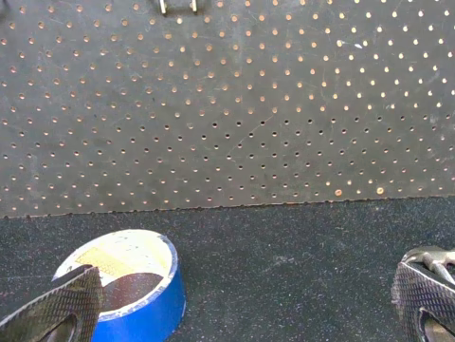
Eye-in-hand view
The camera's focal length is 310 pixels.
<question>From the wrist camera's view, which side of the hammer at pixel x=432, y=256 faces away from the gripper: right or left?
1: left 2: right</question>
<answer>2</answer>
<question>A mislabeled point sits on the hammer at pixel x=432, y=256 although it was supposed to mark the tape roll at pixel x=133, y=256. Is the mistake an offset to the left or right?
1: left 2: right</question>
<answer>2</answer>
<question>Viewing the camera frame through a mirror by mistake, on which side of the gripper would the tape roll at pixel x=133, y=256 seem to be, right or left?
1: right 2: left</question>
<answer>1</answer>
